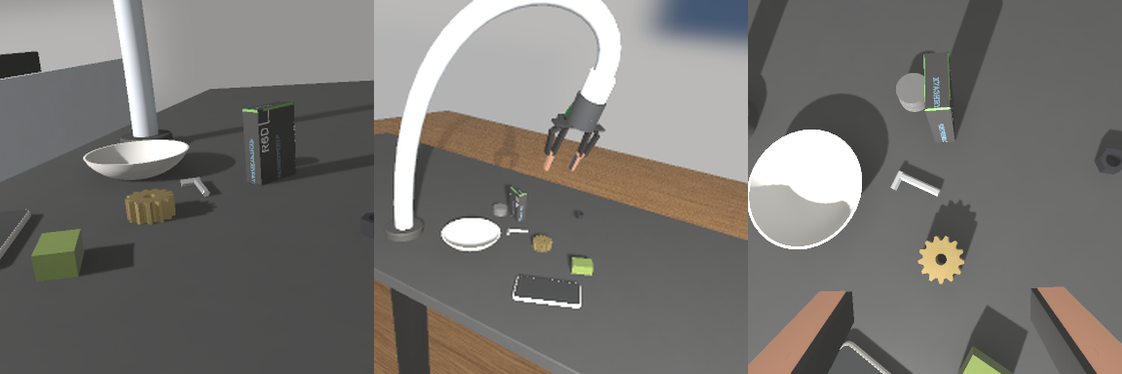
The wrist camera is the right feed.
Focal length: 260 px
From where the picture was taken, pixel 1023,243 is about 12 in away.
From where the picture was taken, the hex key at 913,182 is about 13 in away.
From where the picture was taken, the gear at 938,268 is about 11 in away.
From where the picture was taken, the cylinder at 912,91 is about 13 in away.
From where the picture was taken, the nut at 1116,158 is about 12 in away.
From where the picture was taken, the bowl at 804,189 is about 13 in away.
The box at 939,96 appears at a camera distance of 10 in.
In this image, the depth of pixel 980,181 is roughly 13 in.
